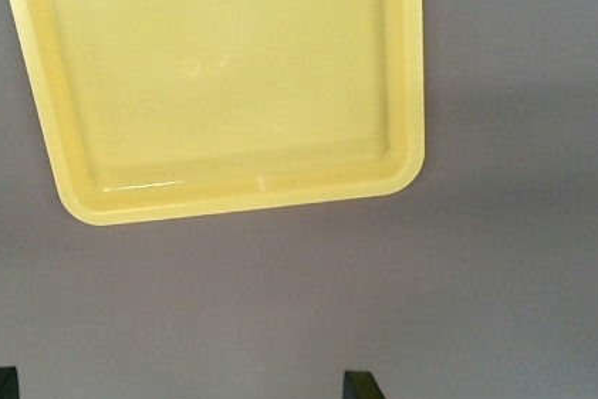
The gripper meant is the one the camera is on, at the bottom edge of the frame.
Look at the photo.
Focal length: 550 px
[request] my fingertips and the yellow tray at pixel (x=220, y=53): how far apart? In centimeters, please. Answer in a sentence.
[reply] The gap between the jaw tips and the yellow tray at pixel (x=220, y=53) is about 36.6 centimeters.
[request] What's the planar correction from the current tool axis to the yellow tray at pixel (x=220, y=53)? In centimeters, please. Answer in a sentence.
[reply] To center the yellow tray at pixel (x=220, y=53) on the tool axis, the gripper moves 1.1 centimeters to the right and 13.6 centimeters up.
